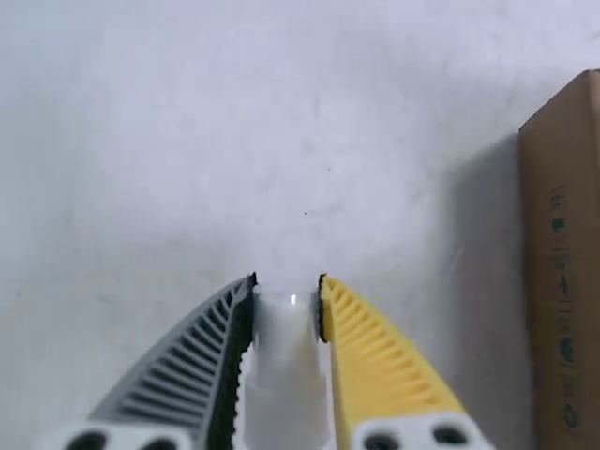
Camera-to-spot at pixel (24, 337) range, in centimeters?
18.5 cm.
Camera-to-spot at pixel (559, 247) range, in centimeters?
15.3 cm.
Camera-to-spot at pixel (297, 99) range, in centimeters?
19.5 cm.
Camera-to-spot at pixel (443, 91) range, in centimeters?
19.1 cm.
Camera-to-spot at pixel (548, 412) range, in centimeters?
15.4 cm.
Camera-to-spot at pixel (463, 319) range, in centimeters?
17.2 cm.
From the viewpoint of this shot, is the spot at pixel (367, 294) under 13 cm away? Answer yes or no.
No.
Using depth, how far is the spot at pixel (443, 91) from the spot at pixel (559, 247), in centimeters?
8.3 cm.
